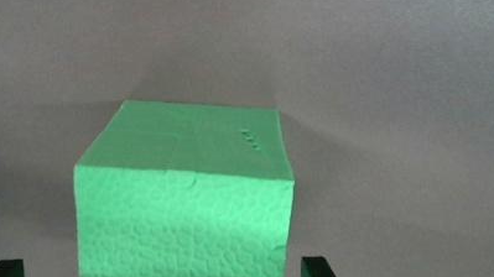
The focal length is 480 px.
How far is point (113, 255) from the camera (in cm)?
13.3
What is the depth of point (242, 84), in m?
0.181
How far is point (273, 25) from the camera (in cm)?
17.4
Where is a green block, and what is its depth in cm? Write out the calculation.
Location: (181, 245)
Opposite edges: (75, 214), (287, 237)
Size in pixels = sqrt((287 - 75)^2 + (237 - 214)^2) = 213 px
True size ≈ 5.8 cm
Distance from the camera = focal length * true size / size in pixels = 480 * 5.8 / 213 = 13.1 cm
